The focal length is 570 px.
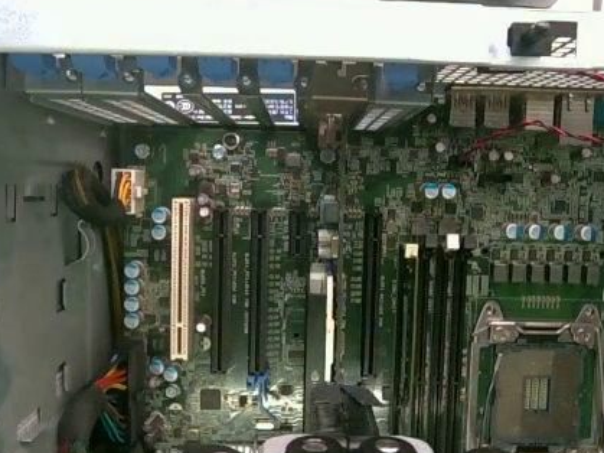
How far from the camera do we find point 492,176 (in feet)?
0.989

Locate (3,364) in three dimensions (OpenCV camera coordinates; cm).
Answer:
(-10.8, 5.0, 20.7)

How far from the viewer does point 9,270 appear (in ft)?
0.685

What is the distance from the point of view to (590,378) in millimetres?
313

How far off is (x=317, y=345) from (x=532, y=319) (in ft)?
0.395

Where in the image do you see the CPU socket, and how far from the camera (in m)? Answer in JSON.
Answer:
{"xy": [539, 391], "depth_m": 0.314}

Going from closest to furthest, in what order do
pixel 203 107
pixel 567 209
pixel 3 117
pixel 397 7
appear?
pixel 397 7 < pixel 3 117 < pixel 203 107 < pixel 567 209

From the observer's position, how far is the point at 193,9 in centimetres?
15.6

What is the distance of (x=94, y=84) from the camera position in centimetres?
19.8

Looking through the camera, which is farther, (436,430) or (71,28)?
(436,430)

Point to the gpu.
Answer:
(319,326)

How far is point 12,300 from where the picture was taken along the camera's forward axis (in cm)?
21.2

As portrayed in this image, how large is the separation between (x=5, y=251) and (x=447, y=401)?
0.772 ft

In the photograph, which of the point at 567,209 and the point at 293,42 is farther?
the point at 567,209

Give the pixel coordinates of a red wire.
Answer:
(541, 124)

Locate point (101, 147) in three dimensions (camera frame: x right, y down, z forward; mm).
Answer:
(-104, -41, 297)

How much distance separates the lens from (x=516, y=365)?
313 mm

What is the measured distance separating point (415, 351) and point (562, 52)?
19.5 cm

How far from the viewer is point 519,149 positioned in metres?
0.306

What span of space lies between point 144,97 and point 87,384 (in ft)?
0.465
